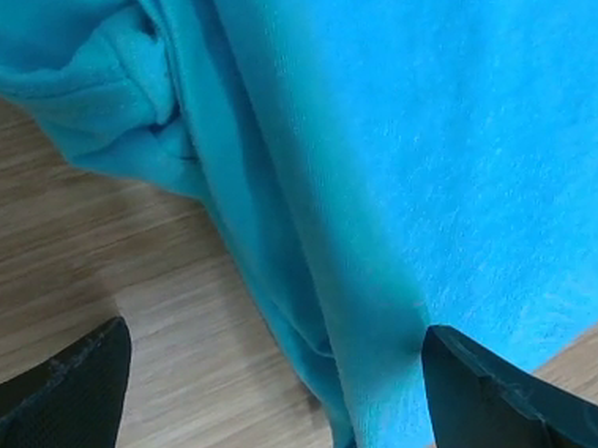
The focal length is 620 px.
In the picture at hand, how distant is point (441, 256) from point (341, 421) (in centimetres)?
5.4

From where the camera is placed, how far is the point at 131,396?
15.7 centimetres

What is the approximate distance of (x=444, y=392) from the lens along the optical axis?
0.130 m

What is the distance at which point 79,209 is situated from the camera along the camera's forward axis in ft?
0.450

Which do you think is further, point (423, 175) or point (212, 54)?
point (423, 175)

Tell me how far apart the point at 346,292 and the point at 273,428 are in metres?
0.068

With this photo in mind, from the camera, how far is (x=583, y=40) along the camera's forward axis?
154mm

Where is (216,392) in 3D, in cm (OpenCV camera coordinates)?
(-2.3, 4.7, 17.0)

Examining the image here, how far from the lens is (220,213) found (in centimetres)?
13.5

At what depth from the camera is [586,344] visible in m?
0.249

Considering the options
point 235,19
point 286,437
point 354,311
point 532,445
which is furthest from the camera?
point 286,437

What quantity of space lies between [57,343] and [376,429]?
0.268 feet

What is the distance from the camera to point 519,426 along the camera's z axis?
0.089 meters

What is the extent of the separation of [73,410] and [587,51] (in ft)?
0.468

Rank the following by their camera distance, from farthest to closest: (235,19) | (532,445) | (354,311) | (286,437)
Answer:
1. (286,437)
2. (354,311)
3. (235,19)
4. (532,445)

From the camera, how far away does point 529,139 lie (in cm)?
15.2

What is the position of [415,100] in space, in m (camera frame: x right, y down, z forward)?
(0.025, -0.027, 0.136)

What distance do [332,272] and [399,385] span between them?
0.040m

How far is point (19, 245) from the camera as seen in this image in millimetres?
133

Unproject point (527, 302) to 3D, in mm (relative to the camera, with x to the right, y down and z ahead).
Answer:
(60, 21, 162)

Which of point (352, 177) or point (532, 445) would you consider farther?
point (352, 177)

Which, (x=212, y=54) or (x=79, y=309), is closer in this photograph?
(x=212, y=54)

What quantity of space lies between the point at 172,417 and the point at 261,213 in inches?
2.72
